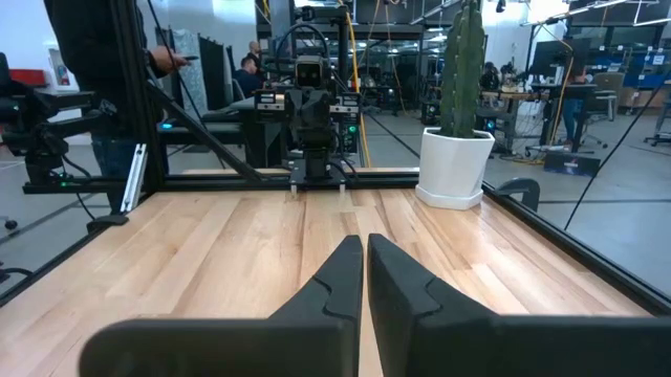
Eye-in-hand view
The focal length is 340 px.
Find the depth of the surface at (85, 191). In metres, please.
The camera's distance to the surface at (85, 191) comes out to 0.75 metres.
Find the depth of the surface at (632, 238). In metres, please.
The camera's distance to the surface at (632, 238) comes out to 2.44 metres.
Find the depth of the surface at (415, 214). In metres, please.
The camera's distance to the surface at (415, 214) comes out to 0.64 metres.
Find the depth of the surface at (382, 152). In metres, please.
The camera's distance to the surface at (382, 152) comes out to 4.85 metres.
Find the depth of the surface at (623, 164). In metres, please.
The camera's distance to the surface at (623, 164) comes out to 4.35 metres.
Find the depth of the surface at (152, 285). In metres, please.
The camera's distance to the surface at (152, 285) comes out to 0.42 metres.
